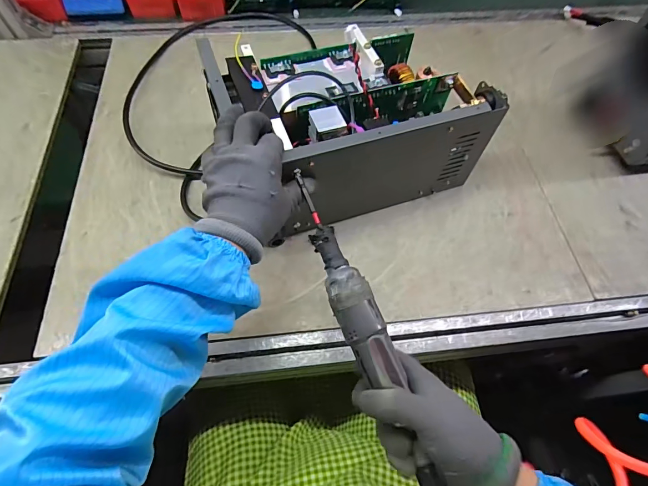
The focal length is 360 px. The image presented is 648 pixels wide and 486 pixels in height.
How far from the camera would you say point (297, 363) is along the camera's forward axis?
43.1 centimetres

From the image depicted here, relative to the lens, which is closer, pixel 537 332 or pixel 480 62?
pixel 537 332

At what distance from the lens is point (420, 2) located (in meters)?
0.810

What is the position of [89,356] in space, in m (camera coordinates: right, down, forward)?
(-0.154, 0.074, 0.239)

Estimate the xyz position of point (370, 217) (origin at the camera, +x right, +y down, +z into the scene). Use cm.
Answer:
(6.8, -3.7, 53.2)

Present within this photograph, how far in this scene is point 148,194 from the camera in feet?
1.756

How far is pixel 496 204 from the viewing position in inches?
21.56

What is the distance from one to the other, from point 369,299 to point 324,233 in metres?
0.079

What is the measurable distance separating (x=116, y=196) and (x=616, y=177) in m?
0.767

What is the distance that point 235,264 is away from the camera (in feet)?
0.996

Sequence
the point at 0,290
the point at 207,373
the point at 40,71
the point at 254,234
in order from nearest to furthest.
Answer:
the point at 254,234, the point at 207,373, the point at 0,290, the point at 40,71

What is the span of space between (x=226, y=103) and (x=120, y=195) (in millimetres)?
240

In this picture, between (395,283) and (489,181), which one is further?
(489,181)

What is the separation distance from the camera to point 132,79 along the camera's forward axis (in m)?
0.611

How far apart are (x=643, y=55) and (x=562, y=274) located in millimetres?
339

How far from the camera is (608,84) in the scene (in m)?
0.568

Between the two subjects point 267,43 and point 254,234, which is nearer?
point 254,234

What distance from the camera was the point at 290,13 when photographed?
75.3 cm

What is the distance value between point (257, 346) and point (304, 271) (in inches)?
4.43

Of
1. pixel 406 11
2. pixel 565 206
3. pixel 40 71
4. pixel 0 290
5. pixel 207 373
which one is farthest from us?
pixel 406 11

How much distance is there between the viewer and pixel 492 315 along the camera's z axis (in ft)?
1.530

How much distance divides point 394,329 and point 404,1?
2.402ft

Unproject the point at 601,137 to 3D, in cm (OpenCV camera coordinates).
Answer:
(44.6, -17.0, 58.5)
